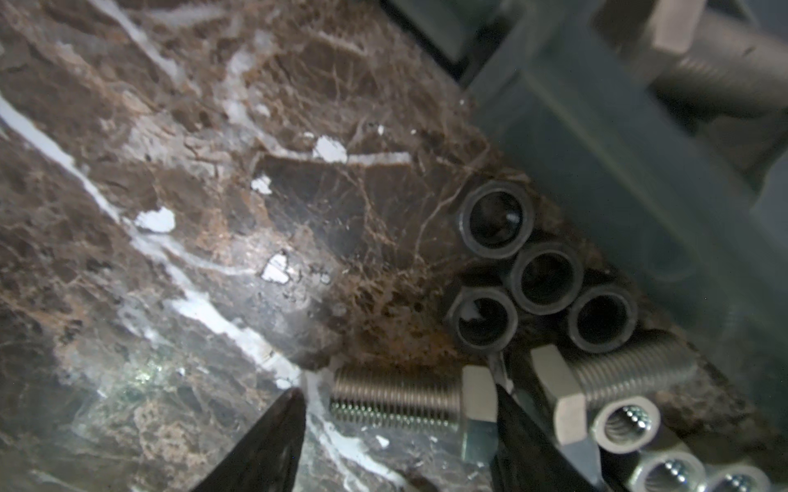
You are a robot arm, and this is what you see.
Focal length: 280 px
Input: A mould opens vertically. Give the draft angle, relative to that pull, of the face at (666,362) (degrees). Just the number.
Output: 61
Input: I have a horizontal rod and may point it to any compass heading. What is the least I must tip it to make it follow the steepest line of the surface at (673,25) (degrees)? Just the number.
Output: 10
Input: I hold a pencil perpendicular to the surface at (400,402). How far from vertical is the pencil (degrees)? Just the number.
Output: 29
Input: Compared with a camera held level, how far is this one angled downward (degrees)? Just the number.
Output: 76
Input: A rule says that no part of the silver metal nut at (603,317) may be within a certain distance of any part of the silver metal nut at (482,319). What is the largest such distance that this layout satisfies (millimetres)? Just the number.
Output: 14
